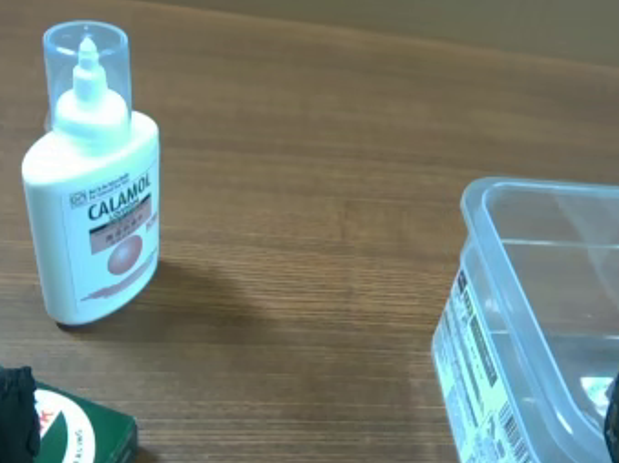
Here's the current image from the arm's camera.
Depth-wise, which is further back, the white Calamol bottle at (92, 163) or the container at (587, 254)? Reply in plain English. Of the pair the white Calamol bottle at (92, 163) and the container at (587, 254), the one farther out is the container.
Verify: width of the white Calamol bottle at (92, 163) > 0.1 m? No.
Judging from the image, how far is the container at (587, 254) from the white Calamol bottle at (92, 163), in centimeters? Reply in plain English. The Euclidean distance from the container at (587, 254) to the white Calamol bottle at (92, 163) measures 23.0 cm.
